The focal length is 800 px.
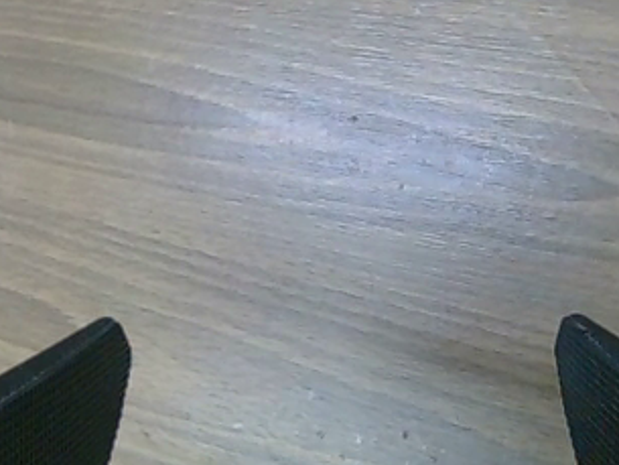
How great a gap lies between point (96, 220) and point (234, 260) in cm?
5.3

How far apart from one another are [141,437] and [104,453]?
11.9 cm

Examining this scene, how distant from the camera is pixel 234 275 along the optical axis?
239 mm

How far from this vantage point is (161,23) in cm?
25.0

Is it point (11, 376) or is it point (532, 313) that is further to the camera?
point (532, 313)

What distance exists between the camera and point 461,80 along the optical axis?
20.8cm

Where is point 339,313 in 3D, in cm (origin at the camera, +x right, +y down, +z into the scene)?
(0.9, 2.3, 22.4)

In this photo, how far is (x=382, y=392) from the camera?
21.9cm

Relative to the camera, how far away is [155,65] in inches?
9.88

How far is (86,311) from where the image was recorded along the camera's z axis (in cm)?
26.4

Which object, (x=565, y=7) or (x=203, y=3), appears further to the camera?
(x=203, y=3)

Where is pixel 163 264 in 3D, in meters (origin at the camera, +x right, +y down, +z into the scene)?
(-0.045, 0.010, 0.250)

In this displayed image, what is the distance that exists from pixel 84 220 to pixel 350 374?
0.103 metres

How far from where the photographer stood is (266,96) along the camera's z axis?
0.767ft

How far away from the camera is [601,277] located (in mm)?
193

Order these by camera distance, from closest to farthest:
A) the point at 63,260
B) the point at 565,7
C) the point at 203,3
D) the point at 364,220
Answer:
the point at 565,7, the point at 364,220, the point at 203,3, the point at 63,260

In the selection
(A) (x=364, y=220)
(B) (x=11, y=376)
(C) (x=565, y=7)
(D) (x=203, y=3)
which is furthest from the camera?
(D) (x=203, y=3)

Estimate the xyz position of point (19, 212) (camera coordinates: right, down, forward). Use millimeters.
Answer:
(-97, -7, 276)

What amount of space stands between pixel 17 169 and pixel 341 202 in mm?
121

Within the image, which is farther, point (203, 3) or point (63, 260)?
point (63, 260)

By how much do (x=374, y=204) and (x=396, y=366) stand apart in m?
0.045

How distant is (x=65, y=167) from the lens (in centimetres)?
26.7

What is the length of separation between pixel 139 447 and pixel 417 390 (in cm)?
9.5
